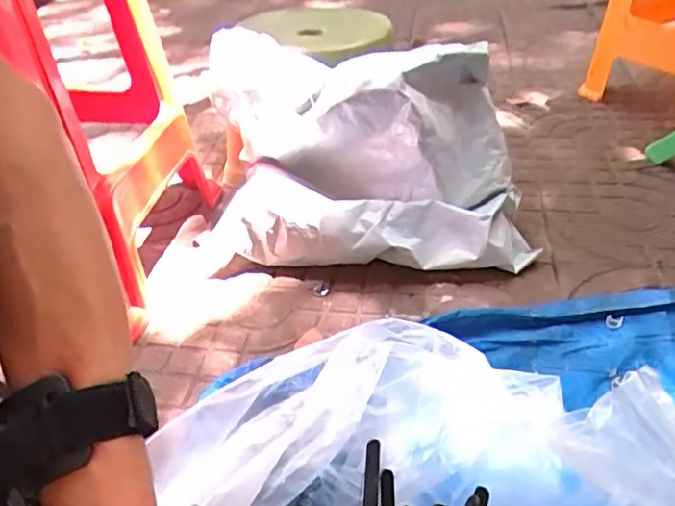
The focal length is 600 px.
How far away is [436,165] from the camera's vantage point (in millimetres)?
808

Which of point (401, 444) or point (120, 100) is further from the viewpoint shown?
point (120, 100)

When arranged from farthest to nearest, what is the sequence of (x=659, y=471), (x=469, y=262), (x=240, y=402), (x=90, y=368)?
1. (x=469, y=262)
2. (x=240, y=402)
3. (x=659, y=471)
4. (x=90, y=368)

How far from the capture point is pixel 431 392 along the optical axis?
463mm

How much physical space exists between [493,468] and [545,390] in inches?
2.78

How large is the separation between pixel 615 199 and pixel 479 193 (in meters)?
0.236

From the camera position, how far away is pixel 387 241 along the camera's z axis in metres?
0.743

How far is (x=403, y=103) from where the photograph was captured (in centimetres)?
72.0

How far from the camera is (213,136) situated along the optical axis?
1086 mm

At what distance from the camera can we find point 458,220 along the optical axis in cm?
75.1

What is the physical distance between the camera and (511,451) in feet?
1.433

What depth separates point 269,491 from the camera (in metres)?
0.426

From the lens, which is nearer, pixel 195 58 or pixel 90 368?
pixel 90 368

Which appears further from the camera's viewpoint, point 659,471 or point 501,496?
point 501,496

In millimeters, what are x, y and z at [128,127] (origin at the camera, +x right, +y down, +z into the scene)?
(-304, -182, 871)

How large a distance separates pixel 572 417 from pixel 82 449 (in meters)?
0.298

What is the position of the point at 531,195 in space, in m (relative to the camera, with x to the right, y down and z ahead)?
(0.300, -0.089, 0.928)

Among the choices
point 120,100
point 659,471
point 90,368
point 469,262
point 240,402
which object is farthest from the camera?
point 120,100

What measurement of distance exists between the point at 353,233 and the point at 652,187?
51.3 centimetres

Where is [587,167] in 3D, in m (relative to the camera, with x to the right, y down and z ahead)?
(0.406, -0.139, 0.976)

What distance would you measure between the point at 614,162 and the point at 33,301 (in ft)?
3.096

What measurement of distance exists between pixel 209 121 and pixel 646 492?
0.931m

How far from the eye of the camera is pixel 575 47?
1.274m
